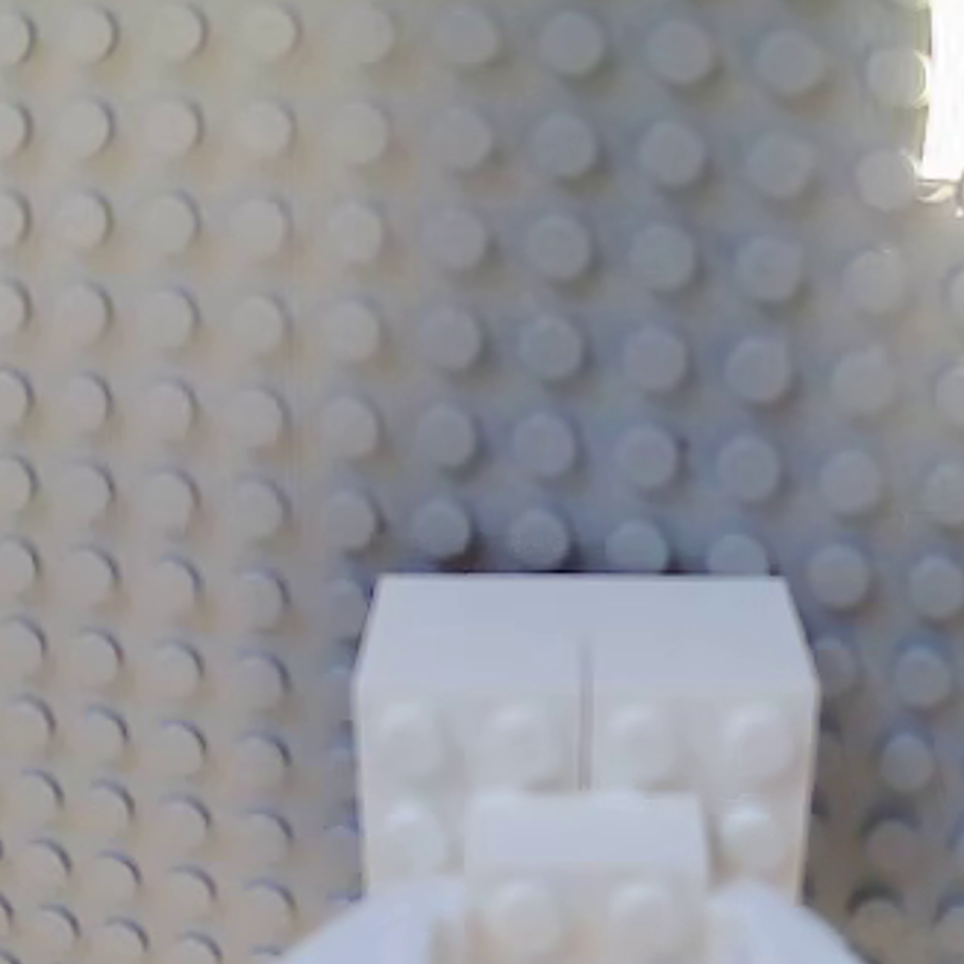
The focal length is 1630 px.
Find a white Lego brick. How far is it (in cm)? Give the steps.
Position in the image: (589, 886)
Endpoints: (462, 921), (703, 921)
Span in pixels = 703 - 462 = 241 px
True span ~ 1.7 cm
Distance = focal length * true span / span in pixels = 1630 * 1.7 / 241 = 11.5 cm
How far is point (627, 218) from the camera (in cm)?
12.2
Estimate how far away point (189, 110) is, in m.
0.123
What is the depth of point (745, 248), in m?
0.121
